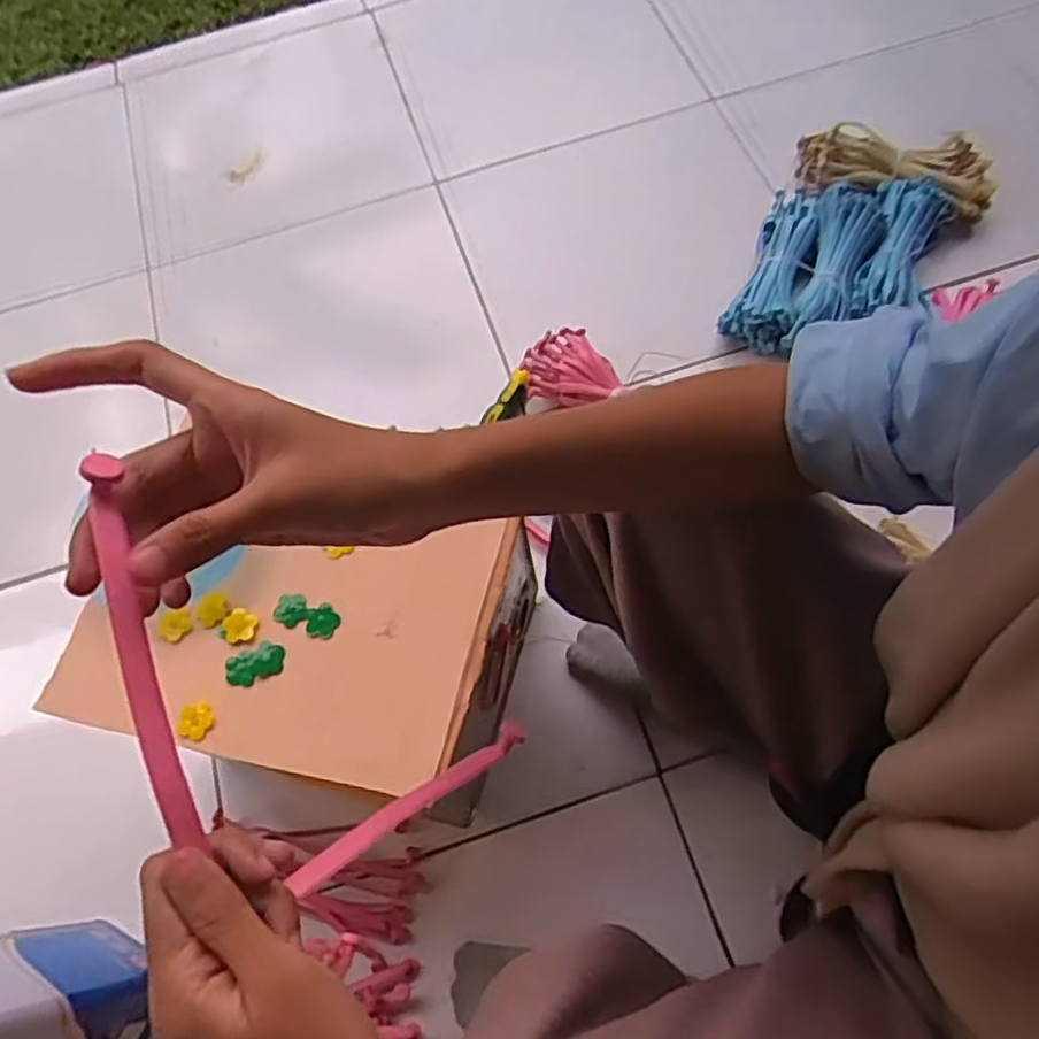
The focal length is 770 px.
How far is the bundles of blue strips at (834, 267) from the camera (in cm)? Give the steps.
Endpoints: (719, 333), (948, 198)
Physical size ~ 30.0 cm
Size in pixels = sqrt((948 - 719)**2 + (333 - 198)**2) = 266 px
Distance from the camera = focal length * physical size / size in pixels = 770 * 30.0 / 266 = 86.8 cm
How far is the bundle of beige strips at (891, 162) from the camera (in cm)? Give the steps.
Endpoints: (797, 142), (995, 185)
Physical size ~ 24.3 cm
Size in pixels = sqrt((995 - 797)**2 + (185 - 142)**2) = 203 px
Distance from the camera = focal length * physical size / size in pixels = 770 * 24.3 / 203 = 92.2 cm
